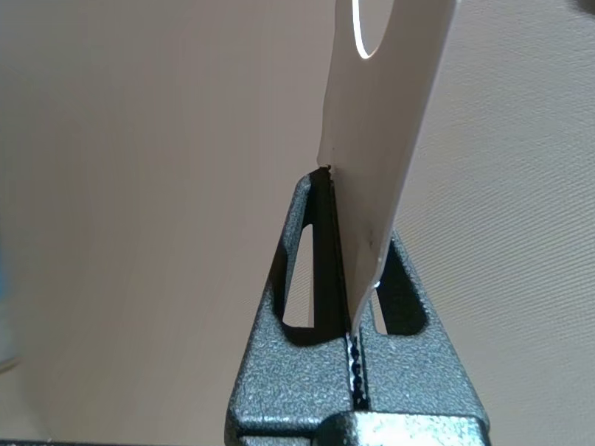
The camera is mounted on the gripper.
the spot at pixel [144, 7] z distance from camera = 0.31m.
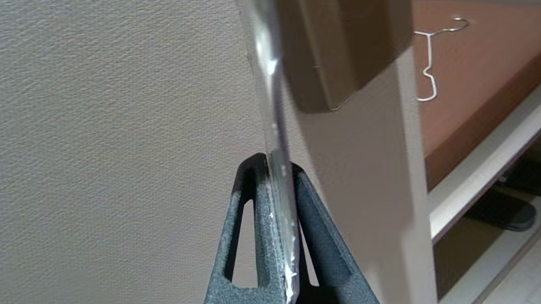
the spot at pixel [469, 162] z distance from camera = 0.72m.
